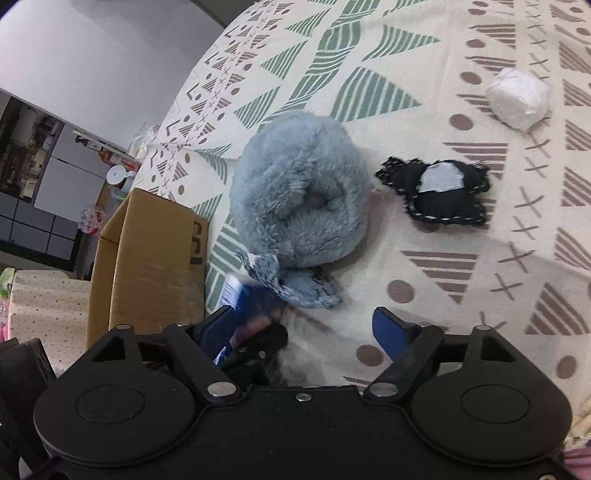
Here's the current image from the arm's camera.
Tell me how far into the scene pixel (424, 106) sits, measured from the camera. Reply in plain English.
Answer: The depth of pixel (424, 106) is 6.8 in.
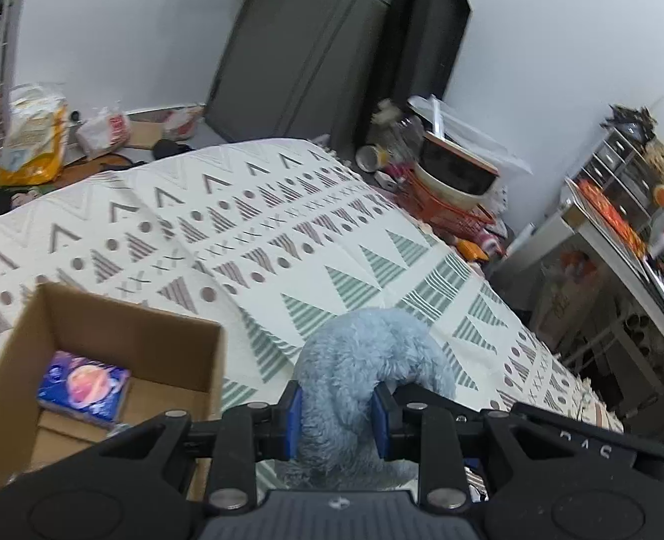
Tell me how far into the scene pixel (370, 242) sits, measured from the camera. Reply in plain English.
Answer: The depth of pixel (370, 242) is 21.6 in.
